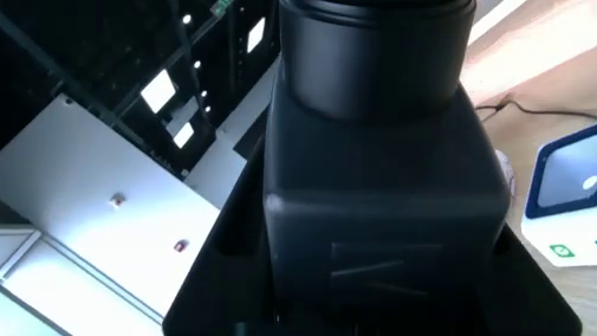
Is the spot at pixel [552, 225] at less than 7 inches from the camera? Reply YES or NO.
NO.

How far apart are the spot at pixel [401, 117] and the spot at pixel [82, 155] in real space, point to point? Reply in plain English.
I get 171.5 inches.

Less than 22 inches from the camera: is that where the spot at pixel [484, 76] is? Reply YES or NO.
NO.

